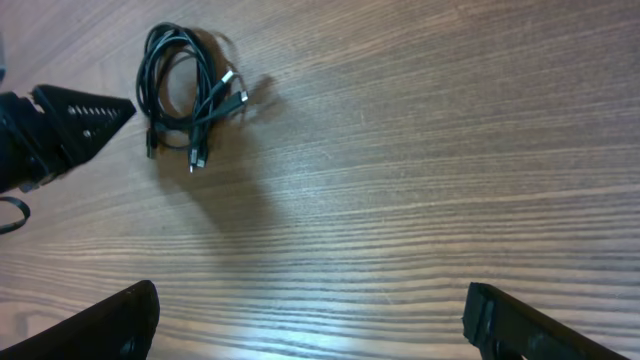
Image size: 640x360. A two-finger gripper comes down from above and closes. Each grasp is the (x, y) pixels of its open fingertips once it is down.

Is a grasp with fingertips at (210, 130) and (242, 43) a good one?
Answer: No

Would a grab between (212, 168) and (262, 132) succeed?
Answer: No

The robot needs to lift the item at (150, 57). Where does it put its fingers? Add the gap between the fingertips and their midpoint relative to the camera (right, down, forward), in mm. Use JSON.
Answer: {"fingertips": [[186, 98], [231, 59]], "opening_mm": 68, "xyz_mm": [-107, -98, 318]}

